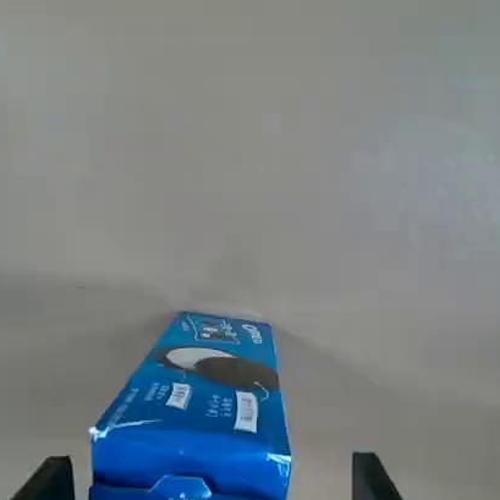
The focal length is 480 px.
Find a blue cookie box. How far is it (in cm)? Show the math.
Position in the image: (198, 424)
Edge pixels: (91, 444), (291, 456)
Apparent span = √((291 - 91)² + (456 - 444)²) = 200 px
True span ≈ 5.9 cm
Depth = focal length × true span / apparent span = 480 × 5.9 / 200 = 14.2 cm
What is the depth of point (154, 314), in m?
0.311
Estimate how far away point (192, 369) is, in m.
0.195
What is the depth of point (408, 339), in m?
0.309
